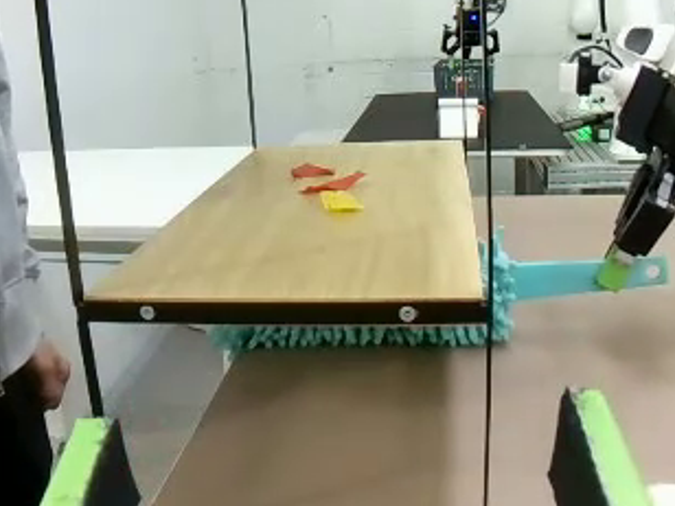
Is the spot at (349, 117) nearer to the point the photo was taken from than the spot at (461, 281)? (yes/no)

No.

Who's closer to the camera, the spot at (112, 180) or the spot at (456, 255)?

The spot at (456, 255).

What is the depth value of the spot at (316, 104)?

3.76 meters.

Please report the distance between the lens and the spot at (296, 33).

3.67 meters.

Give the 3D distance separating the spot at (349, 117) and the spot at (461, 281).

3.45 meters.

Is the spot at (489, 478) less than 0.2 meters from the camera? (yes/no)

No.

